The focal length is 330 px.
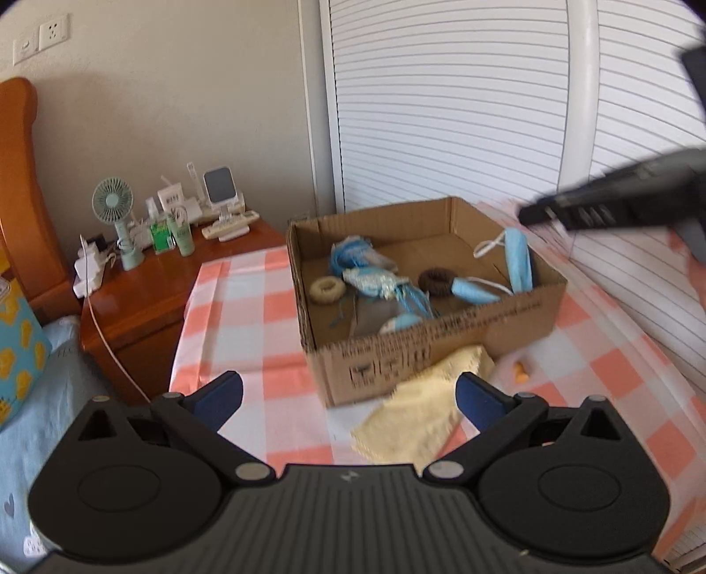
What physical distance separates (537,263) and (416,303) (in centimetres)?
14.2

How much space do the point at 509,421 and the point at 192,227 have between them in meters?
0.851

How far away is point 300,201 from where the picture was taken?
1.074 m

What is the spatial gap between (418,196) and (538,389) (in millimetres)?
617

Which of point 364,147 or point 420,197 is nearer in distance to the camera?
point 420,197

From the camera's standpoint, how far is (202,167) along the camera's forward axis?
823 millimetres

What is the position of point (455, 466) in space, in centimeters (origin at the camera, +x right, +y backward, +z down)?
(2.2, -6.1, 3.6)

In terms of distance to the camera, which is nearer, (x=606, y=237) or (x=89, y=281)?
(x=606, y=237)

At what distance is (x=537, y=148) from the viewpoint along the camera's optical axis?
0.474 m

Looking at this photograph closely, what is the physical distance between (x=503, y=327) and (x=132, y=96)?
0.950m

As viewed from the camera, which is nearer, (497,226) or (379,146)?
(497,226)

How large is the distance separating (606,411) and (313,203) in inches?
44.01

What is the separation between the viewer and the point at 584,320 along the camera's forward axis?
331 mm

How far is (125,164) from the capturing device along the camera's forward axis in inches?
26.65

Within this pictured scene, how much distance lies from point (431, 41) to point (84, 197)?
0.932m

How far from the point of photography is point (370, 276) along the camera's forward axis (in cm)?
34.4

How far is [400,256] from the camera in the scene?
45.4cm

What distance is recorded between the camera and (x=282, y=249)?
51.2 cm

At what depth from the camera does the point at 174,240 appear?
0.677m

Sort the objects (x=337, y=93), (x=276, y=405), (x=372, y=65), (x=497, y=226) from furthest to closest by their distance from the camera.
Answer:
(x=337, y=93), (x=372, y=65), (x=497, y=226), (x=276, y=405)

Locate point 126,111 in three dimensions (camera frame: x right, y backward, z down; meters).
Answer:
(-0.585, -0.608, -0.481)

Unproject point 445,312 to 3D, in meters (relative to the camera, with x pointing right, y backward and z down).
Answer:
(0.102, -0.346, 0.018)

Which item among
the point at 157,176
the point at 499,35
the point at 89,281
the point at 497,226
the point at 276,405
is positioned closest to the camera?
the point at 276,405
